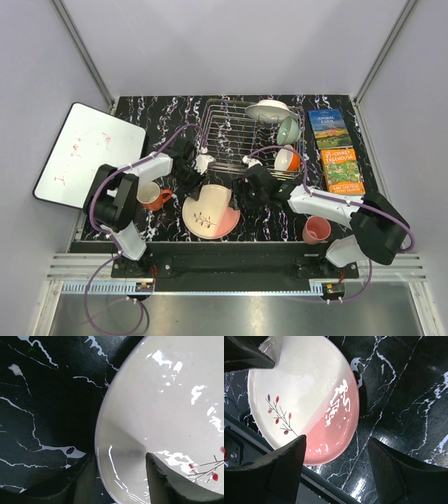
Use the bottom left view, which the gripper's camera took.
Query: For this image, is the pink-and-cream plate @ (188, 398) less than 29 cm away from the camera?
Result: yep
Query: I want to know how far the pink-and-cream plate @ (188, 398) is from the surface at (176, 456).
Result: about 5.3 cm
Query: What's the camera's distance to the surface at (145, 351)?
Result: about 11.9 cm
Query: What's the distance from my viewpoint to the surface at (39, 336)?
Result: about 11.1 cm
